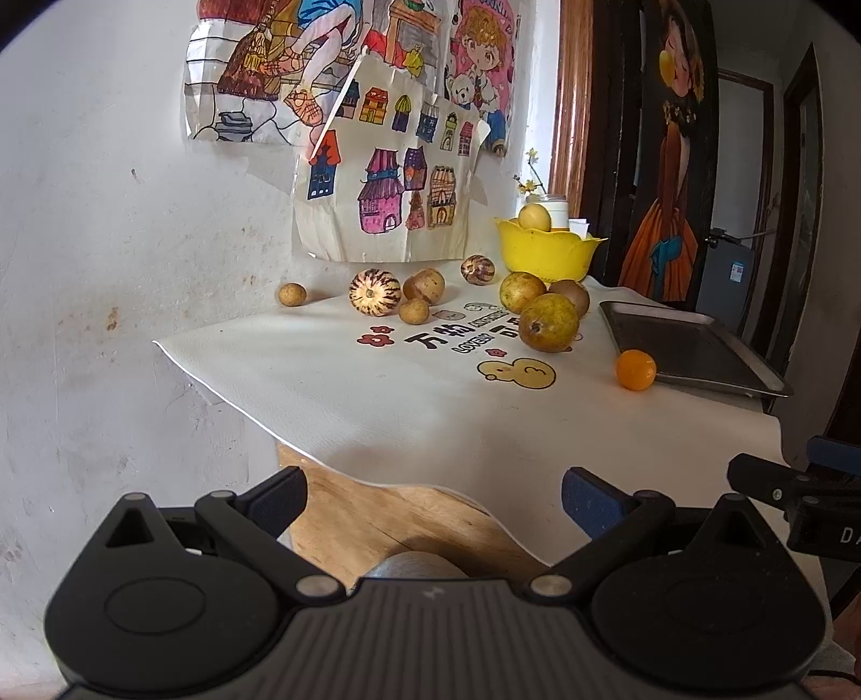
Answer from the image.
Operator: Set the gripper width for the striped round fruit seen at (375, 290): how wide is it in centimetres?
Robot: 5.3
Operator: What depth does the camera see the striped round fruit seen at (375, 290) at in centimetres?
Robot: 38.6
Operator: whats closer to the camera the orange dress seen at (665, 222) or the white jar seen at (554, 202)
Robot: white jar
